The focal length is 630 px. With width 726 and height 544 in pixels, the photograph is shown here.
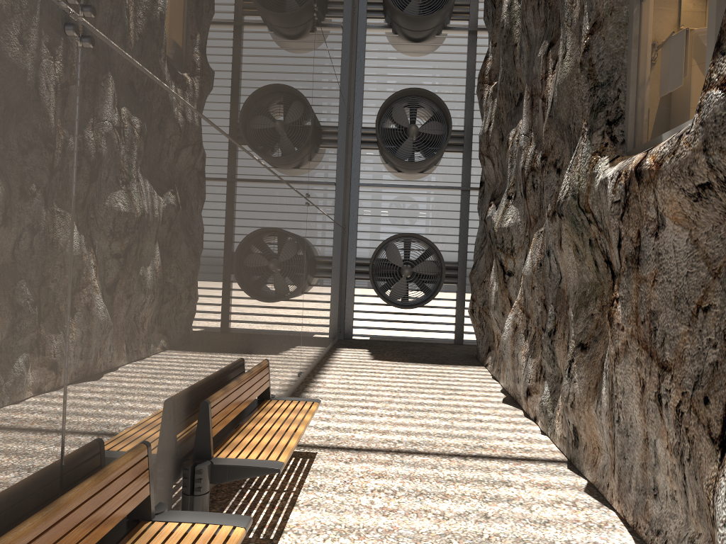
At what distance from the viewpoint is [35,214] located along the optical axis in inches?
84.1

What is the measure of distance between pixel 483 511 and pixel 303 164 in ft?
16.3

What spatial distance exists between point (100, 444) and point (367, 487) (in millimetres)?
2478

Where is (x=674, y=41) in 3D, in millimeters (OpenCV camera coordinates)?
(2246, -1663, 4532)

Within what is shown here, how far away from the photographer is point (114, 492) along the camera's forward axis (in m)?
2.52

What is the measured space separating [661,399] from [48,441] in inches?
125

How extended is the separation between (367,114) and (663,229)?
11.6 metres

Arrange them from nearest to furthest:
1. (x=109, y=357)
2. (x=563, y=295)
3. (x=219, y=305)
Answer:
(x=109, y=357) < (x=219, y=305) < (x=563, y=295)

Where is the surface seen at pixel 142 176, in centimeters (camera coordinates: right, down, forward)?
(-106, -46, 301)

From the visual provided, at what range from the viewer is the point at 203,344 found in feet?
13.4

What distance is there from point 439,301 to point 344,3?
6725 millimetres

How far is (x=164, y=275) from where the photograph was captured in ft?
11.0

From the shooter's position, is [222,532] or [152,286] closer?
[222,532]

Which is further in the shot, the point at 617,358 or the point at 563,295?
the point at 563,295

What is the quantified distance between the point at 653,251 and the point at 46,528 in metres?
3.43

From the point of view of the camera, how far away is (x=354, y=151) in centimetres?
1458

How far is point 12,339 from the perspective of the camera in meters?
2.04

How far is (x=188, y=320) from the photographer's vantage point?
3772 mm

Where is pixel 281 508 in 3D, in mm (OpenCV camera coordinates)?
(-551, 1592, 4232)

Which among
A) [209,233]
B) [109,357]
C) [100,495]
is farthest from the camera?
[209,233]

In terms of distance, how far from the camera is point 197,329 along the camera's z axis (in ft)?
13.0

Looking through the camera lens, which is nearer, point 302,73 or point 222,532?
point 222,532

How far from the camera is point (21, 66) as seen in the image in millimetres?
2024
